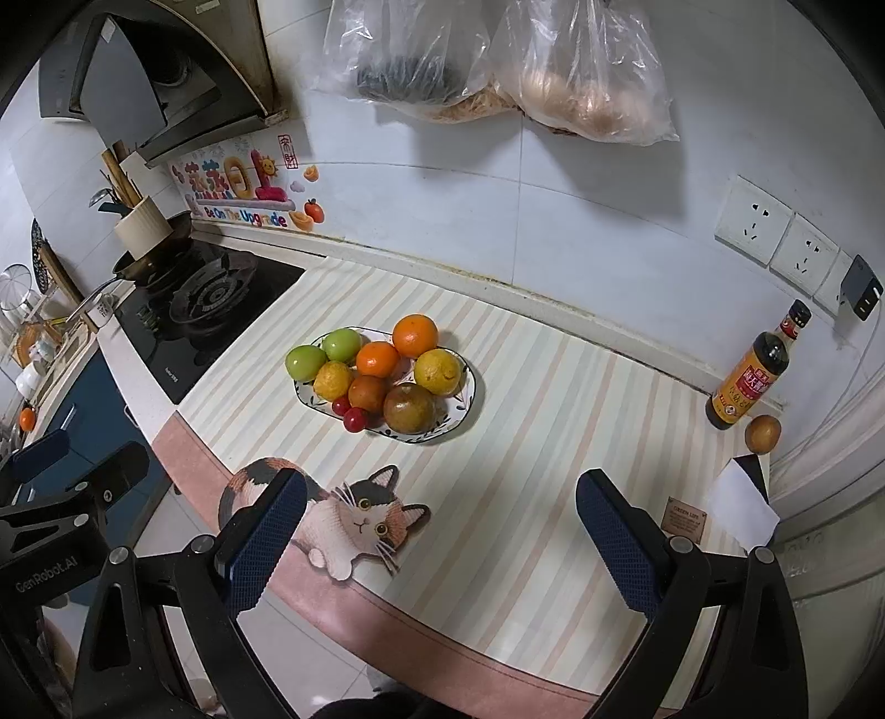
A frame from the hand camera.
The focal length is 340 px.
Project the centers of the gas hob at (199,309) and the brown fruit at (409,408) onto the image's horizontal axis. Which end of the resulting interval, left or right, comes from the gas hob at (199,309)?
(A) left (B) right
(A)
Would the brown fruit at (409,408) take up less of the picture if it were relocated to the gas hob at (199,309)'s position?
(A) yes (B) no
(A)
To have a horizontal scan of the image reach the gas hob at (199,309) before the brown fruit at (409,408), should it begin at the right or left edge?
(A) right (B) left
(B)
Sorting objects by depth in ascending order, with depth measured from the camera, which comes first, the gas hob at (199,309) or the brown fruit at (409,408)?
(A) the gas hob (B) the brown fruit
(B)
